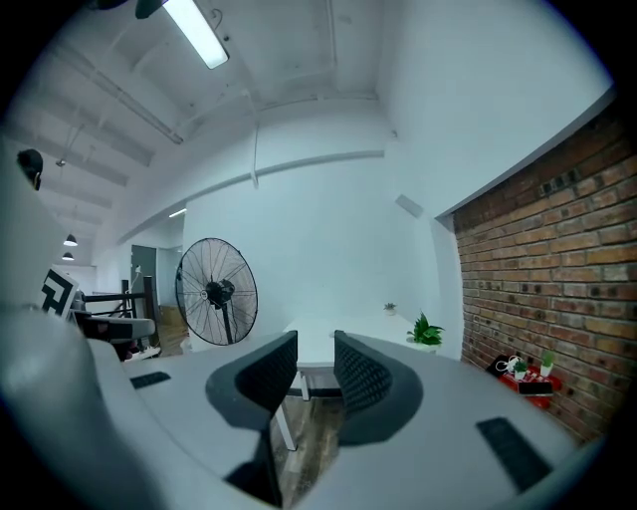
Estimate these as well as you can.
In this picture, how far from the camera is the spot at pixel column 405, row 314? 39.9 inches
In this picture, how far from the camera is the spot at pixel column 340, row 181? 45.5 inches
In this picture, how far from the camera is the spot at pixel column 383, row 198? 43.5 inches
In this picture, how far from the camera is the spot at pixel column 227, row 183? 50.1 inches
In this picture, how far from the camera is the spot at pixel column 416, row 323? 21.2 inches
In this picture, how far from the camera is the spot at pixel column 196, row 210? 52.1 inches
